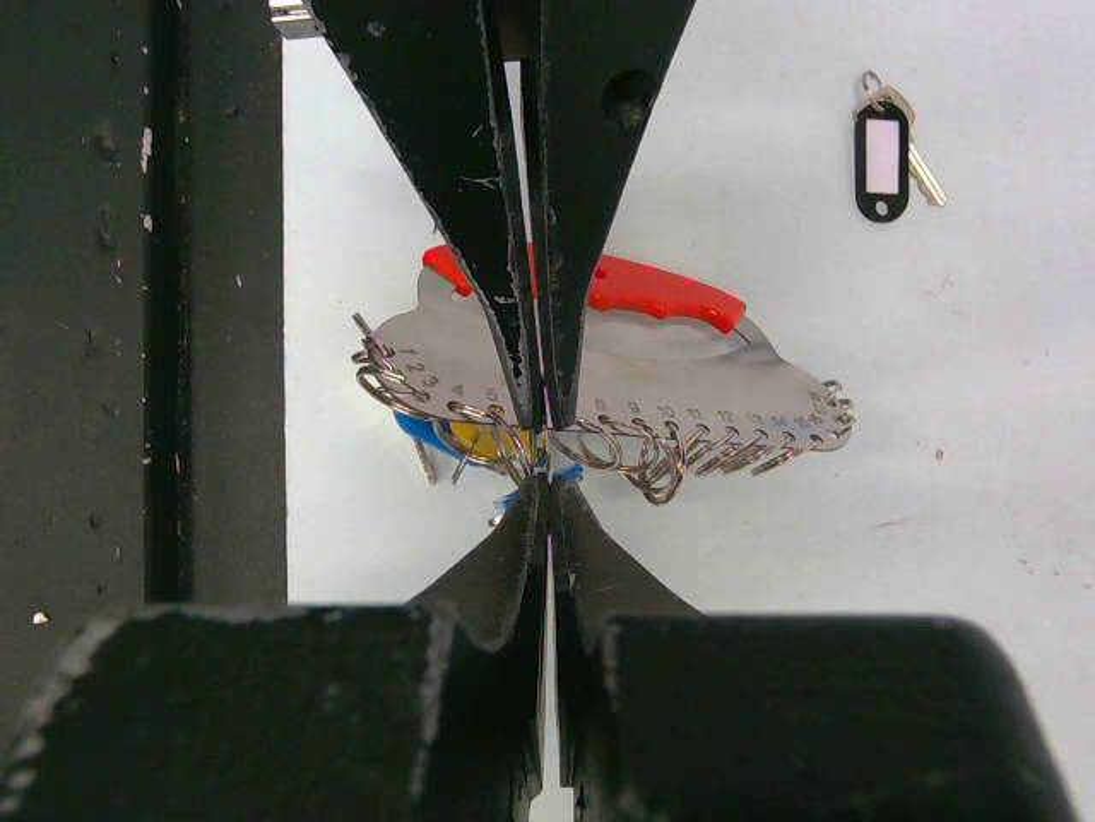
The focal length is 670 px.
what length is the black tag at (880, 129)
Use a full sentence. Lengthwise, the black tag at (880, 129) comes in at around 48 mm.
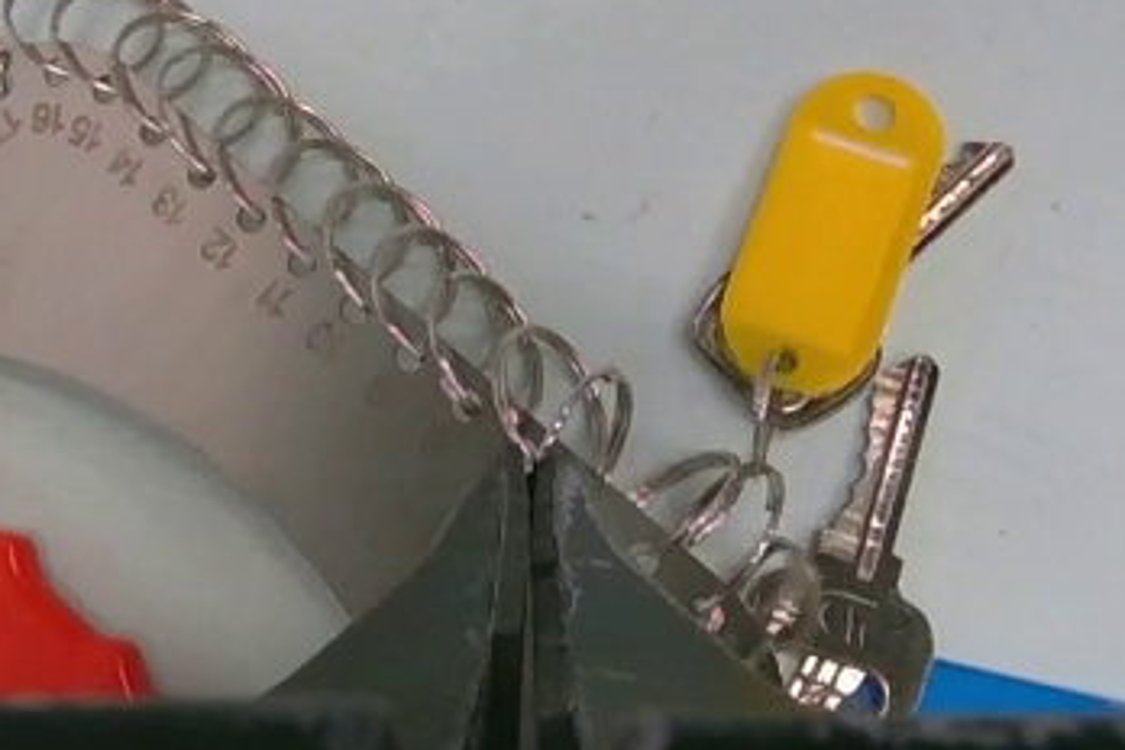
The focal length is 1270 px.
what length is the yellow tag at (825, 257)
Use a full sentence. Lengthwise, the yellow tag at (825, 257) comes in at around 48 mm.
